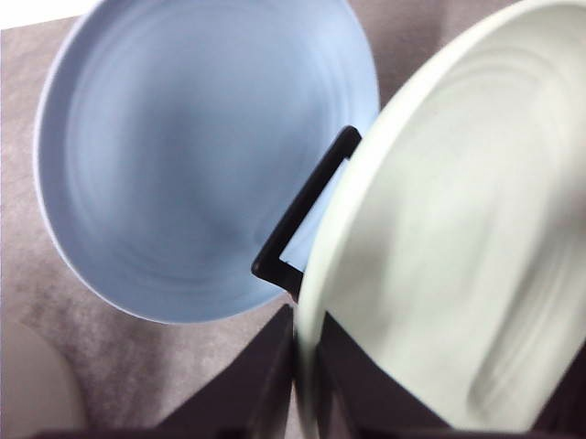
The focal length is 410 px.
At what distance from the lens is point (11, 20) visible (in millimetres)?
595

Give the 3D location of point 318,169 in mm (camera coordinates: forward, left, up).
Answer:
(242, -10, 29)

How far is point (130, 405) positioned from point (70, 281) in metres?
0.141

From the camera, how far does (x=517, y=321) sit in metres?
0.183

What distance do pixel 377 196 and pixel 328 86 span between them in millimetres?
154

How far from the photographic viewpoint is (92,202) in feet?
0.636

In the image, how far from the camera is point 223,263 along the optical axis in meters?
0.262

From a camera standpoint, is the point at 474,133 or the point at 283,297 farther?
the point at 283,297

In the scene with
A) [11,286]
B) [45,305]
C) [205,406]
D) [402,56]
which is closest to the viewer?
[205,406]

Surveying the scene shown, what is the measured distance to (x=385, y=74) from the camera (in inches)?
13.28

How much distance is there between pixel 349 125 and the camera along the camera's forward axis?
245mm

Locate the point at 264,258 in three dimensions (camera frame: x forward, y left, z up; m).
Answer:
(0.239, 0.021, -0.023)

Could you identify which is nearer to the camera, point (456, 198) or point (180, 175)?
point (456, 198)

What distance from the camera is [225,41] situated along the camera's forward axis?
21.4cm

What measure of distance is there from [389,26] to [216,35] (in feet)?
0.645

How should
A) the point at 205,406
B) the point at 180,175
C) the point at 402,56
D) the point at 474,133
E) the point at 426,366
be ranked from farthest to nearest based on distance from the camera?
the point at 402,56
the point at 180,175
the point at 426,366
the point at 474,133
the point at 205,406

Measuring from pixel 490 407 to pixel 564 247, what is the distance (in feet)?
0.255

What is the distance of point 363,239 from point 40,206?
13.5cm

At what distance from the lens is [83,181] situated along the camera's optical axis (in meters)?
0.188

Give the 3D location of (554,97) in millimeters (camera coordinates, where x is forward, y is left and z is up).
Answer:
(150, -91, 44)

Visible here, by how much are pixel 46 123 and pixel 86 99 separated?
2.1 centimetres

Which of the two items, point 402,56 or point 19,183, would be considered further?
point 19,183

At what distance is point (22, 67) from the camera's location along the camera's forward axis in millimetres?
563
